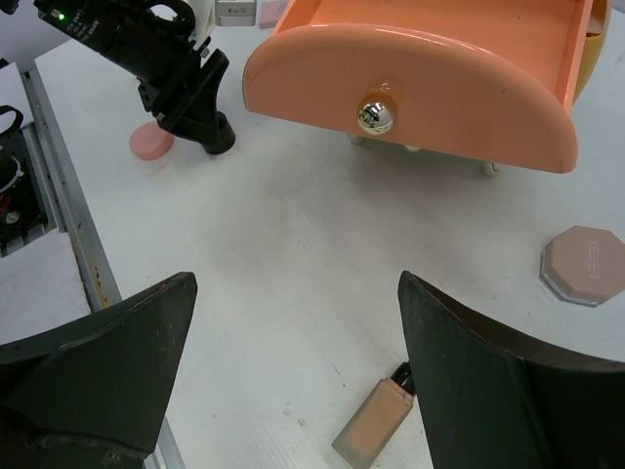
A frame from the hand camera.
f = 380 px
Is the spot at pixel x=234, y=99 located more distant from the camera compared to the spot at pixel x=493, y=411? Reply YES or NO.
YES
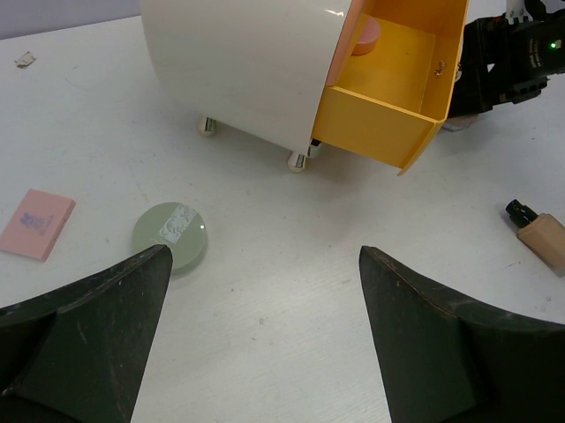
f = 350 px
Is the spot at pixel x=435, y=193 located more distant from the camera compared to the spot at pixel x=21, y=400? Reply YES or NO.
YES
